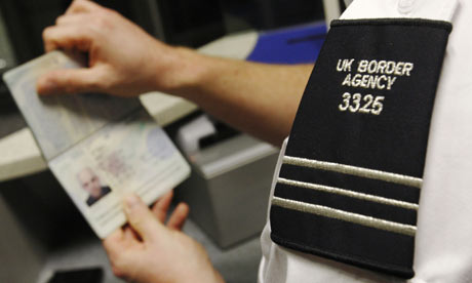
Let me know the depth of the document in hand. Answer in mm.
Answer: 588
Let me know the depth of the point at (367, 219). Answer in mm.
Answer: 372
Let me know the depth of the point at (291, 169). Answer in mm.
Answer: 392
